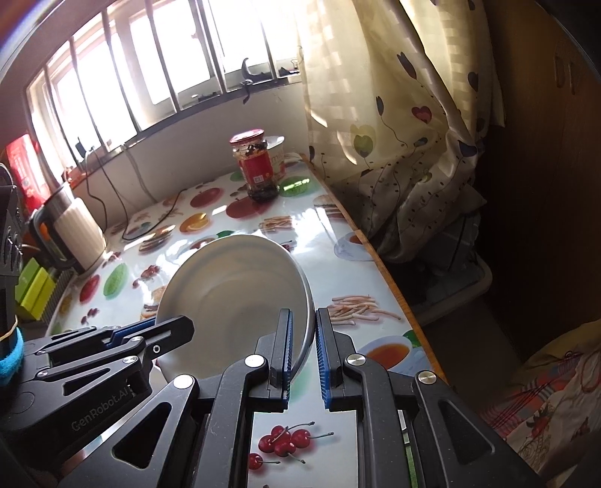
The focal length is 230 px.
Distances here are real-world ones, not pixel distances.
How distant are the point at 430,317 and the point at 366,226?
31.0cm

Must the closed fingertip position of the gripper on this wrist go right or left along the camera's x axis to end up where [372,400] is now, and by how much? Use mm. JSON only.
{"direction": "right", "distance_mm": 20}

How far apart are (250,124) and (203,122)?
13.4cm

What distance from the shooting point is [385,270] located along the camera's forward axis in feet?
0.888

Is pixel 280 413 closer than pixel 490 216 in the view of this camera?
Yes

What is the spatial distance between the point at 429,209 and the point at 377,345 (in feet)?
1.168

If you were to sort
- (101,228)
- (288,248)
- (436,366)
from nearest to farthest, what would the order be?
1. (436,366)
2. (288,248)
3. (101,228)

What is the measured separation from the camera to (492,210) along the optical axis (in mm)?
580

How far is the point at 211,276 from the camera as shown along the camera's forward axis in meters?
0.157

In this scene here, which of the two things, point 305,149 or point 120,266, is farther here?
point 305,149

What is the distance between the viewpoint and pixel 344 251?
0.304 m

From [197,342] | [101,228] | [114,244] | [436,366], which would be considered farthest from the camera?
[101,228]

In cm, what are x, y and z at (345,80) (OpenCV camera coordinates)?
(9.0, -34.9, 35.9)

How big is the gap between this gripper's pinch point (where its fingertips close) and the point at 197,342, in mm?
80

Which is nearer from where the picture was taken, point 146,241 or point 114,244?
point 146,241

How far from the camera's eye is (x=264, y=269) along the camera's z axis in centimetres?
15.0

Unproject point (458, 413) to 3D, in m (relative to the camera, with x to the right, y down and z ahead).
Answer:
(0.046, 0.046, 0.043)

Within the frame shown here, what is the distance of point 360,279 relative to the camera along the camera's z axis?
267mm

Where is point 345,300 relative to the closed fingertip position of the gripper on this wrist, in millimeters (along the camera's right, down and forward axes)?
(50, 15, 123)

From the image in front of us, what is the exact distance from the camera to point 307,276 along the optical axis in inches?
11.37

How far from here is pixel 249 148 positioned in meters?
0.368

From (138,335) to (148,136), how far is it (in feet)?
2.128

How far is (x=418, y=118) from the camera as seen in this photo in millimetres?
417

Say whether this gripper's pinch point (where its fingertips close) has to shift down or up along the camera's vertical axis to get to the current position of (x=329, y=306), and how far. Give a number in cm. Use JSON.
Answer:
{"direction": "down", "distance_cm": 2.1}

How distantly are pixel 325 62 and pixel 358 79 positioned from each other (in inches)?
3.60

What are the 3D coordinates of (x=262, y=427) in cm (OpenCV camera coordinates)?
(-3.5, 16.1, 16.9)

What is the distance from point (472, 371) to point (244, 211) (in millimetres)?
912
